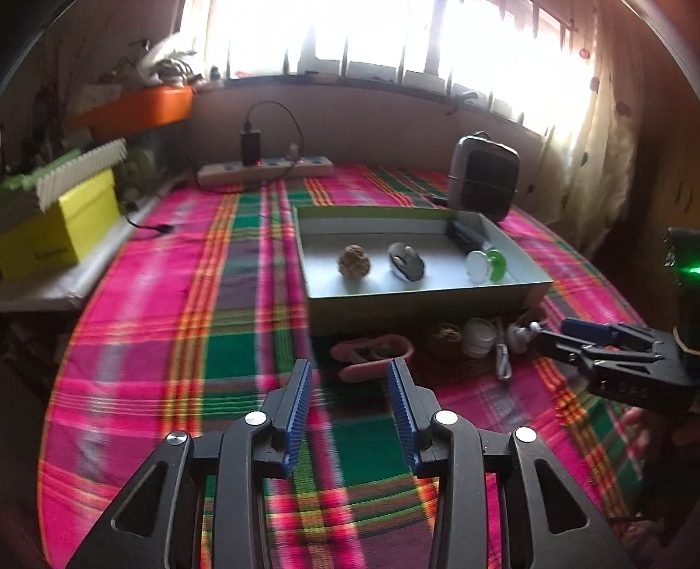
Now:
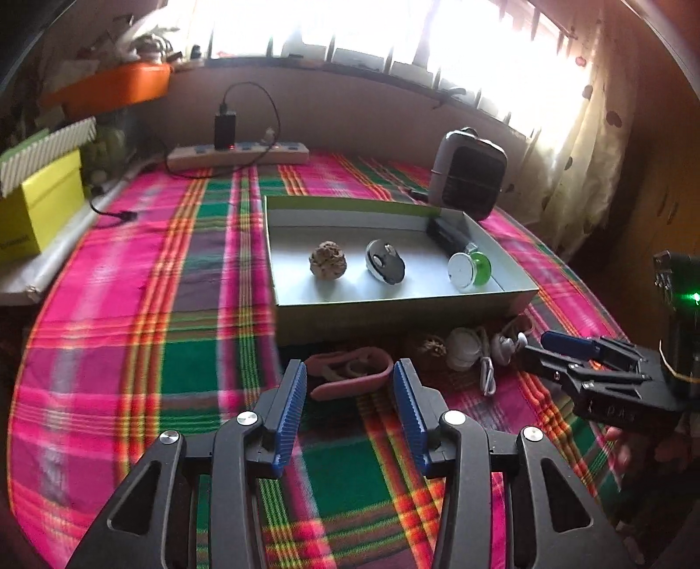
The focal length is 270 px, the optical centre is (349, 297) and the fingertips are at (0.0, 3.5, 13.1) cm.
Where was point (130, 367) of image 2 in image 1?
[175, 358]
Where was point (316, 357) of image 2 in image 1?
[343, 344]
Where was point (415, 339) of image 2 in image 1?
[433, 327]
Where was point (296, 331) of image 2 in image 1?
[328, 323]
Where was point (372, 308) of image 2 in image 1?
[393, 301]
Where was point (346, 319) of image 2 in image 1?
[370, 311]
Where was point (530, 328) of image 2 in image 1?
[545, 319]
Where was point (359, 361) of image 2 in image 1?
[382, 347]
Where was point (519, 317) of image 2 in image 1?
[535, 308]
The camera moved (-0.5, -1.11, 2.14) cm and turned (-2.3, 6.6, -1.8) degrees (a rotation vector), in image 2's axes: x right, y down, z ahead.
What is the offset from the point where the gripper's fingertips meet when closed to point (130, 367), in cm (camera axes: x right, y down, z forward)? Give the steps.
In image 1: (175, 358)
Lens distortion: too large to triangulate
Depth by eye ≈ 12.1 cm
Right of the camera ≈ -13.5 cm
Down from the camera ≈ 4.3 cm
Offset = (right, down, depth) - fingertips = (-13.5, 4.3, 12.1) - (0.0, 3.5, 13.1) = (-13.5, 0.8, -1.0) cm
Between the fingers? no
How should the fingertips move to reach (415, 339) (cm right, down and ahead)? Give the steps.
In image 1: (433, 327)
Lens distortion: small
Without the rotation = (433, 327) rotated by (2.3, -6.6, 1.8) degrees = (399, 317)
Shift in y = 317 - 339 = -22 px
Pixels from centre = 317 - 297 = 20 px
Depth = (focal length · move down - pixels from centre · move ahead) / shift = (270 · (-1.11) - 20 · 2.14) / (-22) = (-299.7 - 42.8) / (-22) = -342.5 / (-22) = 15.6 cm
Right of the camera = (x - centre x) · depth / focal length = (415 - 349) · 15.6 / 270 = 3.8 cm
Down from the camera = (y - centre y) · depth / focal length = (339 - 297) · 15.6 / 270 = 2.4 cm
Offset = (right, down, depth) - fingertips = (3.8, 2.4, 15.6) - (0.0, 3.5, 13.1) = (3.8, -1.1, 2.5) cm
Between the fingers? no
